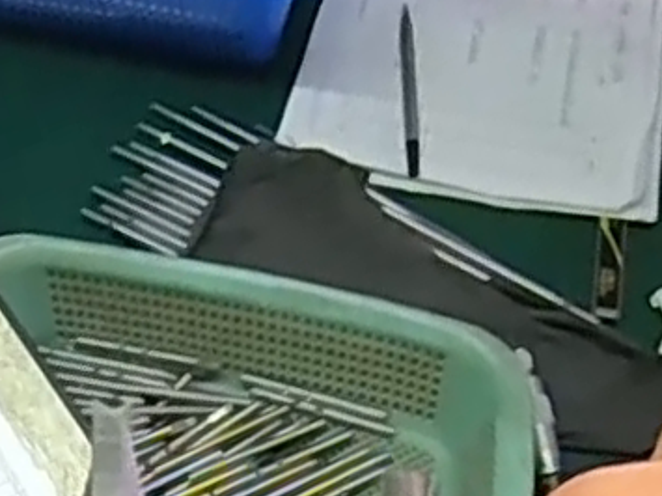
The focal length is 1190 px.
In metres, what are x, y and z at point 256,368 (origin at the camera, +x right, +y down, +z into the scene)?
(-0.039, 0.063, 0.614)

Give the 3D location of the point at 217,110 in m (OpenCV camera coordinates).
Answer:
(-0.071, -0.083, 0.746)

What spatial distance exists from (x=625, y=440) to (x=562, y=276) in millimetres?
108

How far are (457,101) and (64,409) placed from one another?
1.098ft

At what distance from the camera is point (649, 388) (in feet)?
2.037

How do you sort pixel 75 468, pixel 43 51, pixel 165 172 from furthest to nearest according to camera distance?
pixel 43 51
pixel 165 172
pixel 75 468

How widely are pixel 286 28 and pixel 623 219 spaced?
9.43 inches

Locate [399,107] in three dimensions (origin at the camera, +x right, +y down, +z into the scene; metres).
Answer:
(0.041, -0.084, 0.735)

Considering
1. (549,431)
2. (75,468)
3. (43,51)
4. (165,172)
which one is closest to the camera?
(75,468)

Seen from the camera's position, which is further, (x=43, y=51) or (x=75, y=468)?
(x=43, y=51)

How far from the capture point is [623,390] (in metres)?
0.618

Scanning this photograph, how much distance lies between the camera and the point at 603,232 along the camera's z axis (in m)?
0.689

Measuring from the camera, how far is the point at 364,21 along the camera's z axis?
0.772 meters

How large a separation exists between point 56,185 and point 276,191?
225 millimetres

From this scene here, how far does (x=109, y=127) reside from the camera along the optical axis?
2.642 feet

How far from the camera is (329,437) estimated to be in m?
0.607

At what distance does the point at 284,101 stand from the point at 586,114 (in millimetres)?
182

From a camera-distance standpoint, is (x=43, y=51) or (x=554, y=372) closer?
(x=554, y=372)

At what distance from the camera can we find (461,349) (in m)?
0.564

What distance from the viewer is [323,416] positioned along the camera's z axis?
24.02 inches

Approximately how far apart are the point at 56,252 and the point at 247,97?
0.659 ft

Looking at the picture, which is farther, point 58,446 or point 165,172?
point 165,172

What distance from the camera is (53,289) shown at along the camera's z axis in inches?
23.73
